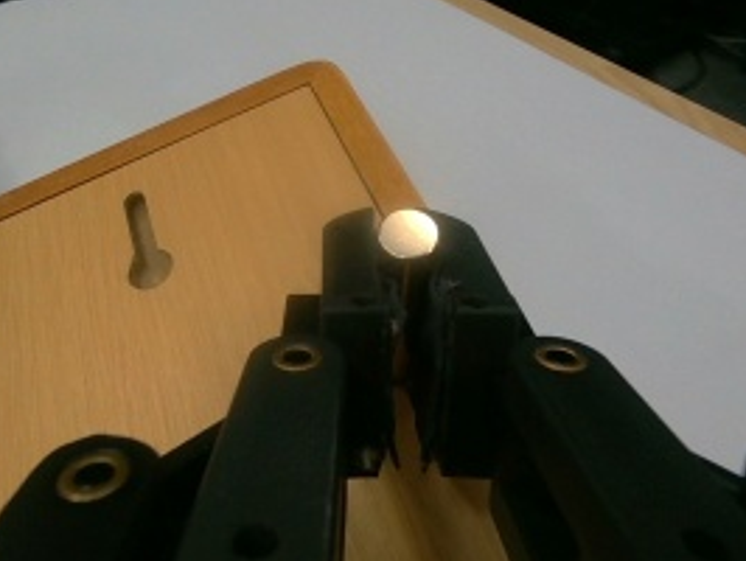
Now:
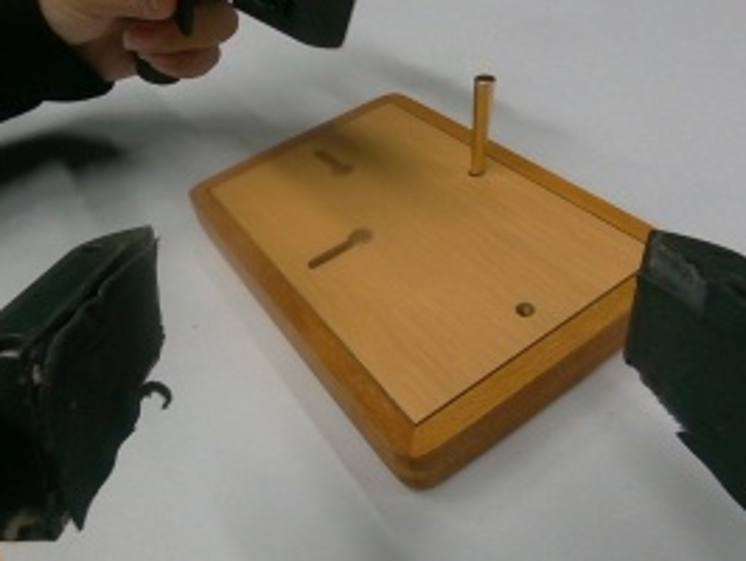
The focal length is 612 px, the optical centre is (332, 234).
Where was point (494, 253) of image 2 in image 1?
hidden
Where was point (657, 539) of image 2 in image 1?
out of view
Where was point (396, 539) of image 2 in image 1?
out of view
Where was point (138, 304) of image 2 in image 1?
on the gripper
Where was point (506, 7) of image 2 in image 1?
[376, 84]
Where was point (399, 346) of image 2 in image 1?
out of view
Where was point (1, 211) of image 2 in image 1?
out of view
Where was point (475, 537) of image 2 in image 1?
out of view
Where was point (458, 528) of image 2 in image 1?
out of view
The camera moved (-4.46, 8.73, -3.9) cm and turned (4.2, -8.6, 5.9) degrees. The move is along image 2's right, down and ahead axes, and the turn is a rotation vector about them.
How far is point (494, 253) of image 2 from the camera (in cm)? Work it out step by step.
Same point in image 1: hidden, so can't triangulate
Depth by eye: about 21.4 cm
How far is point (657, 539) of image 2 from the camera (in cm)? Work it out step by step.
Same point in image 1: out of view, so can't triangulate
Depth by eye: about 15.5 cm
